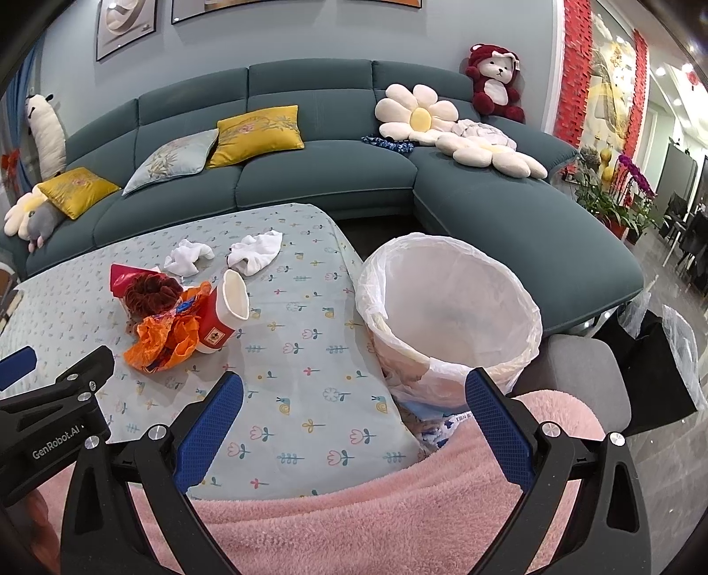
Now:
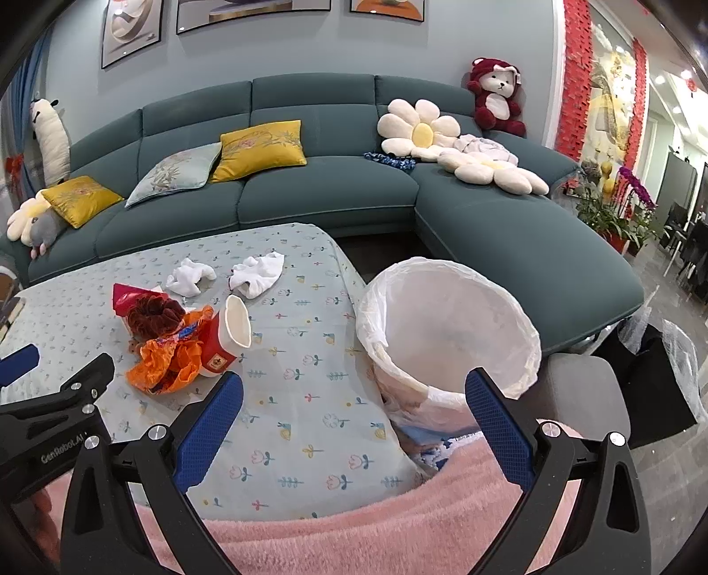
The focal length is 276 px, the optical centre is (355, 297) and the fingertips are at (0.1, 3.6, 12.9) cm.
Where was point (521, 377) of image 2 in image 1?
[523, 352]
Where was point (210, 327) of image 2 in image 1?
[208, 301]
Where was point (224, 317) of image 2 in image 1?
[222, 290]
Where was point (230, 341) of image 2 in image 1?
[227, 313]
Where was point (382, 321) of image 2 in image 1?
[381, 294]
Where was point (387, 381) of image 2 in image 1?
[388, 353]
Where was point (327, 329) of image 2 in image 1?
[326, 304]
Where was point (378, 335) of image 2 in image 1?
[377, 307]
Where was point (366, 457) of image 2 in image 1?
[367, 431]
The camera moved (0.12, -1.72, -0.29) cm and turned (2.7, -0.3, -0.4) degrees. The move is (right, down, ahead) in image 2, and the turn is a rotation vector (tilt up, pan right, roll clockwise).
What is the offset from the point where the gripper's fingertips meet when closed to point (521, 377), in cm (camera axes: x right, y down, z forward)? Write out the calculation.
Same point in image 1: (523, 352)
Lens distortion: too large to triangulate
Estimated depth ≈ 27.6 cm
Right of the camera ≈ 19.8 cm
Down from the camera ≈ 9.6 cm
Offset = (right, down, depth) − fingertips = (19.8, 9.6, 27.6) − (0.1, 3.6, 12.9) = (19.7, 6.0, 14.7) cm
Between the fingers? no
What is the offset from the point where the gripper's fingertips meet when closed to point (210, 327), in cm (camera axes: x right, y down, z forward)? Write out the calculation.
Same point in image 1: (208, 301)
Lens distortion: too large to triangulate
Estimated depth ≈ 28.9 cm
Right of the camera ≈ -17.0 cm
Down from the camera ≈ 3.4 cm
Offset = (right, down, depth) − fingertips = (-17.0, 3.4, 28.9) − (0.1, 3.6, 12.9) = (-17.1, -0.2, 16.0) cm
Between the fingers? no
